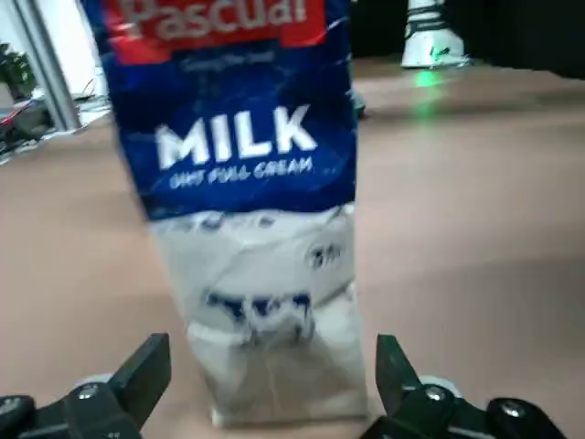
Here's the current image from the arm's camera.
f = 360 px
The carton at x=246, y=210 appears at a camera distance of 12 centimetres.
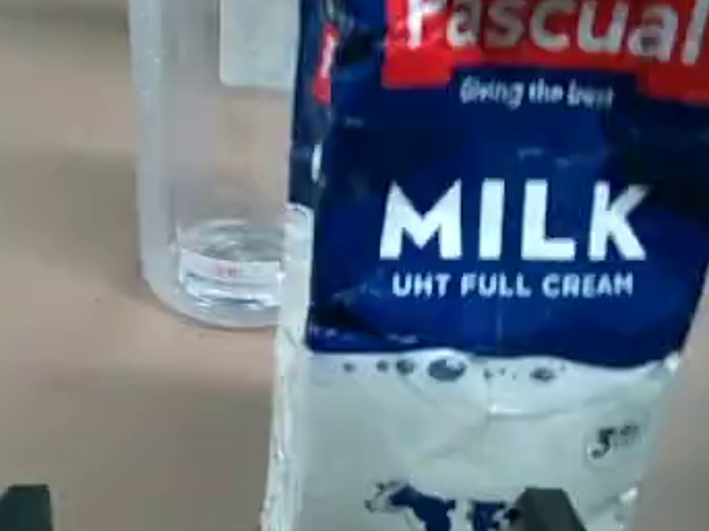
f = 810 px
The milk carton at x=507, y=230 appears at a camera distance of 12 centimetres.
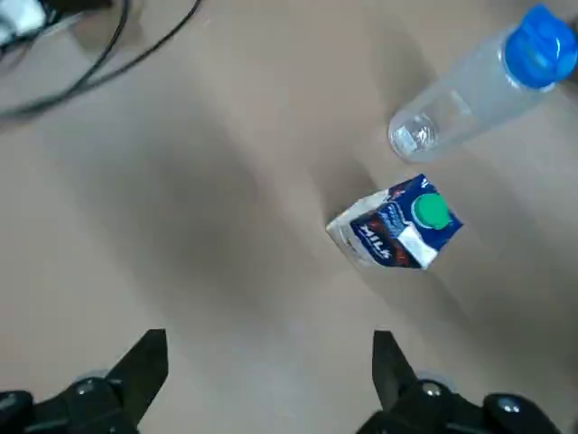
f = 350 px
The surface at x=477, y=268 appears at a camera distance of 55 centimetres.
